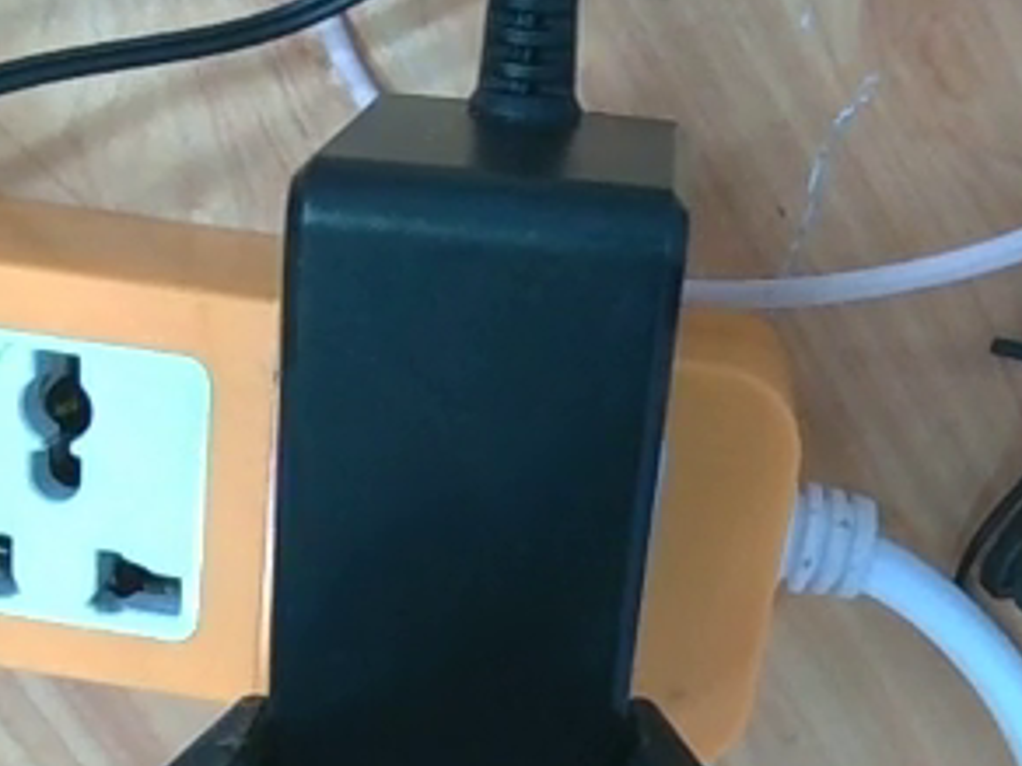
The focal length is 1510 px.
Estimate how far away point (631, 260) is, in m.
0.109
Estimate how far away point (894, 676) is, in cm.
19.8
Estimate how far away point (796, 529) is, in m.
0.175
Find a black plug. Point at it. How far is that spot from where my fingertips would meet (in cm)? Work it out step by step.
Where the fingertips would meet: pixel (447, 728), depth ~ 14.9 cm
Black plug: pixel (474, 540), depth ~ 11.8 cm
Forward = object depth - fingertip depth = 11.8 - 14.9 = -3.1 cm
Right of the fingertips ~ 0.3 cm
Down from the fingertips ~ -1.9 cm
Distance = sqrt(forward**2 + right**2 + down**2) = sqrt((-3.1)**2 + 0.3**2 + (-1.9)**2) = 3.6 cm
